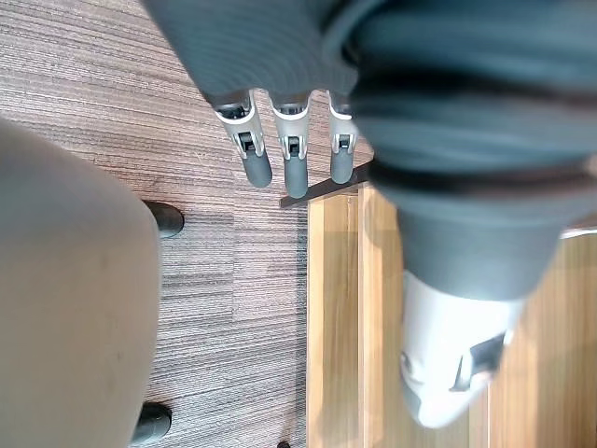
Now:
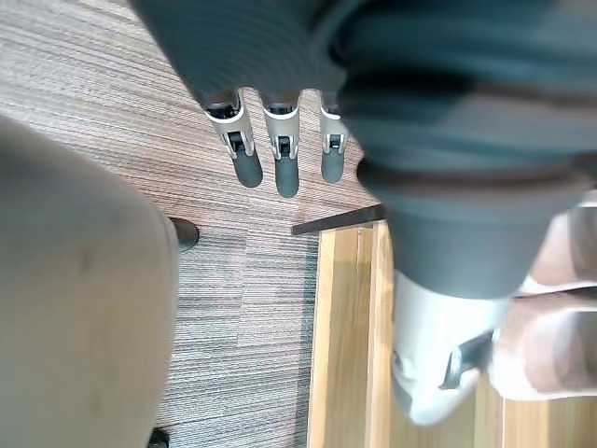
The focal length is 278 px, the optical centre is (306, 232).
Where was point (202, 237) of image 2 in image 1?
[188, 214]
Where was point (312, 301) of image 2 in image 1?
[305, 273]
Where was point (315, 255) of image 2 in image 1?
[305, 227]
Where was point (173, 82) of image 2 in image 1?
[140, 50]
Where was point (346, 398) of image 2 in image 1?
[342, 364]
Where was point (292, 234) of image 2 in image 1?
[281, 207]
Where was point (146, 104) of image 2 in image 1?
[114, 75]
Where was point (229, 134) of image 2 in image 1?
moved
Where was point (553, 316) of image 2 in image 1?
hidden
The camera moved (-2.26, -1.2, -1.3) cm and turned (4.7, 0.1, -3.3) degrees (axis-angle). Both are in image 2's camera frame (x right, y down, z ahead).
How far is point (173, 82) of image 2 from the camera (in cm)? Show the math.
Match in image 1: (140, 50)
Lens distortion: small
With the camera's turn undone = (140, 50) rotated by (-4.7, -0.1, 3.3) degrees = (157, 72)
Parallax in x = 157 - 173 = -16 px
Pixels from centre = 157 - 306 = -149 px
Depth = (focal length * move right - pixels from centre * move ahead) / parallax = (278 * (-2.26) - (-149) * (-1.3)) / (-16) = (-628.28 - 193.7) / (-16) = -821.98 / (-16) = 51.4 cm
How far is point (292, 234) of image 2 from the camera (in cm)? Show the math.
Match in image 1: (281, 207)
Lens distortion: small
With the camera's turn undone = (281, 207) rotated by (-4.7, -0.1, 3.3) degrees = (281, 228)
Parallax in x = 281 - 292 = -11 px
Pixels from centre = 281 - 306 = -25 px
Depth = (focal length * move right - pixels from centre * move ahead) / parallax = (278 * (-2.26) - (-25) * (-1.3)) / (-11) = (-628.28 - 32.5) / (-11) = -660.78 / (-11) = 60.1 cm
